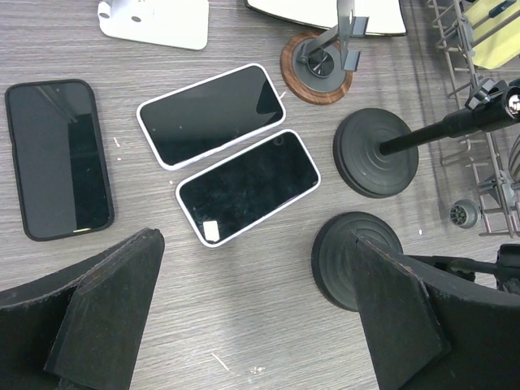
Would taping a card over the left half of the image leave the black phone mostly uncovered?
no

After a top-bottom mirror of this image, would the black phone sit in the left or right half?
left

